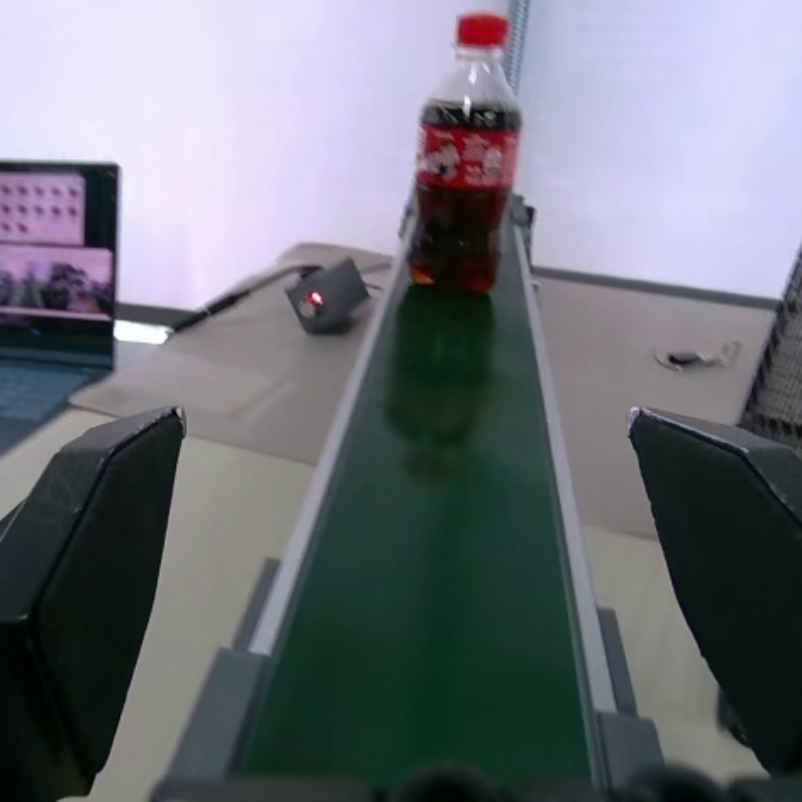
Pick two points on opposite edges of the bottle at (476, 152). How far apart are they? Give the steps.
Real size: about 5.6 cm
Opposite edges: (417, 146), (515, 157)
Size in pixels = sqrt((515 - 417)^2 + (157 - 146)^2) = 99 px
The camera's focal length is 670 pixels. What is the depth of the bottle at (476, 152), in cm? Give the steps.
Depth = focal length * real size / size in pixels = 670 * 5.6 / 99 = 37.9 cm
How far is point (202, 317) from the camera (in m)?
0.599
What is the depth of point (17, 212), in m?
0.761
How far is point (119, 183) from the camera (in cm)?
75.2
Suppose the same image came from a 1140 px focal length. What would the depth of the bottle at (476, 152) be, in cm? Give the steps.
Depth = focal length * real size / size in pixels = 1140 * 5.6 / 99 = 64.5 cm
